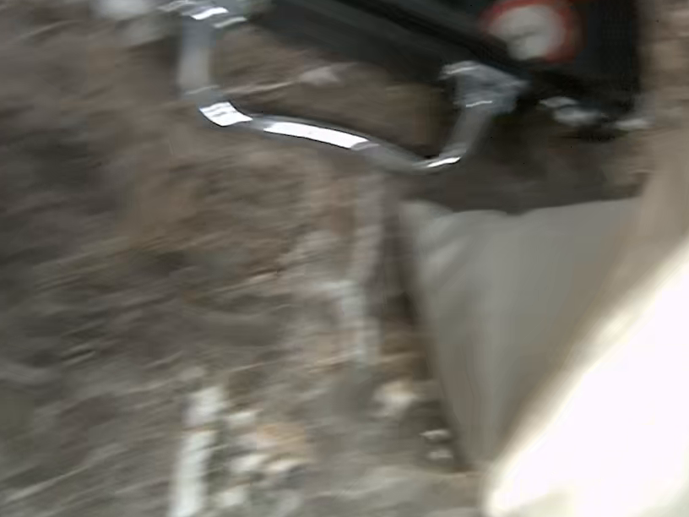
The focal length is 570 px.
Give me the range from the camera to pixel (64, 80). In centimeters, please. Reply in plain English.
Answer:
I'd say 20.4 centimetres.
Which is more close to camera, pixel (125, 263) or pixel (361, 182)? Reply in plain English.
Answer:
Pixel (125, 263) is the nearer one.
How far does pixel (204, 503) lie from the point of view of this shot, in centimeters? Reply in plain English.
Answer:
Its depth is about 19.6 centimetres.
